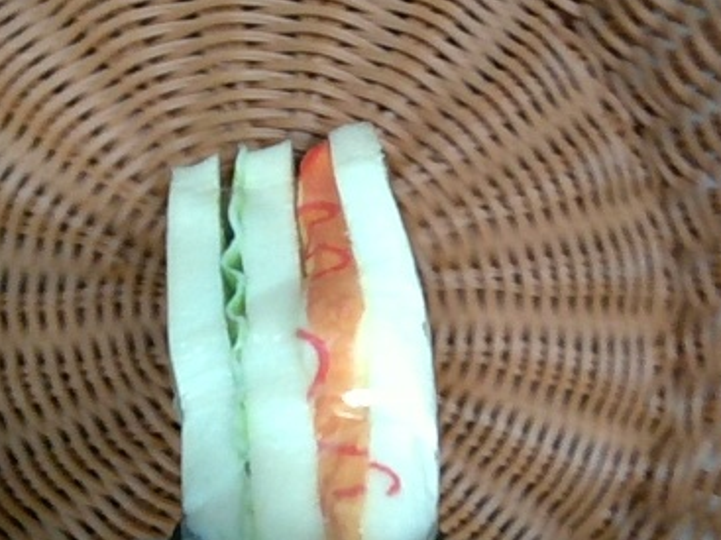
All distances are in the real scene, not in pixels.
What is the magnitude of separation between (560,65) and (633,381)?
87mm

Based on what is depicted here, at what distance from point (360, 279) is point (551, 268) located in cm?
8.1

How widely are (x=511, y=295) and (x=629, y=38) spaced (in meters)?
0.07

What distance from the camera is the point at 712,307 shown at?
19.8 cm

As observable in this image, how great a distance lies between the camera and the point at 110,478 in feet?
0.65

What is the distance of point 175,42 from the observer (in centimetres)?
19.2

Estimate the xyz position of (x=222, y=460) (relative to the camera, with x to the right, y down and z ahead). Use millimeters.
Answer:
(-22, 31, 124)

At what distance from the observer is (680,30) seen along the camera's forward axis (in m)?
0.18

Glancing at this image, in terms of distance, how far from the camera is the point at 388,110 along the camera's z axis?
19.6 centimetres

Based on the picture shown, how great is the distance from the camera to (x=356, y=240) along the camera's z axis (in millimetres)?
140

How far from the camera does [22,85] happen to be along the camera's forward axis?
19.2 cm

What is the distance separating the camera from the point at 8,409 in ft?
0.64

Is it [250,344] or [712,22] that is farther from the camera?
[712,22]

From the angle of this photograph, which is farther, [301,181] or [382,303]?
[301,181]

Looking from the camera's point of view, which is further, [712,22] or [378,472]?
[712,22]

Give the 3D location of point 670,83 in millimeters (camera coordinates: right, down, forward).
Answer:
(78, -47, 189)

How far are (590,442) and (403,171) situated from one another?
3.51 inches
